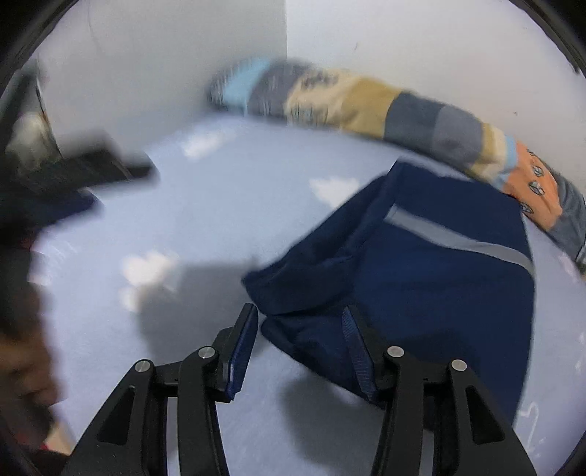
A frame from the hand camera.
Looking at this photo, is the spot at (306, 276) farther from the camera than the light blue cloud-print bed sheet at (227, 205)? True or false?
False.

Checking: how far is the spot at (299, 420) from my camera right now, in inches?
~5.2 in.

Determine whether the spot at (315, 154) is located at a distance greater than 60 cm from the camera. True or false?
False.

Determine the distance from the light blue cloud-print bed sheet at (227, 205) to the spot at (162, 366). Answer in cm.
~25.7 cm.

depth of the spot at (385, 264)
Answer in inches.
~7.9 in.

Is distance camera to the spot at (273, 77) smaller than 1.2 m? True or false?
True.

